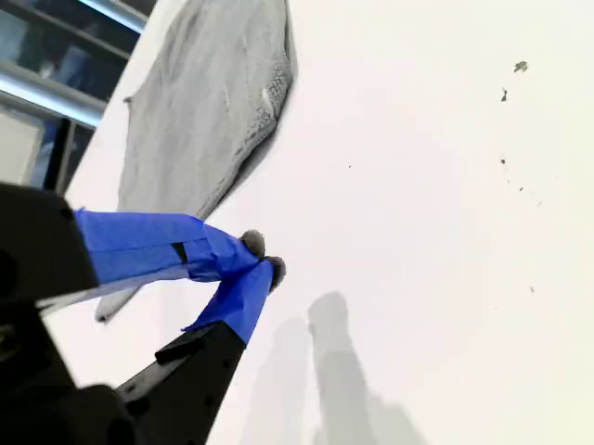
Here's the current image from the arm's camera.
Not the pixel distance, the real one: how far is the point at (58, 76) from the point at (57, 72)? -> approx. 1.8 centimeters
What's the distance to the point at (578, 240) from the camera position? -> approx. 9.5 centimeters
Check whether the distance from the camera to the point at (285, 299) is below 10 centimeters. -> no
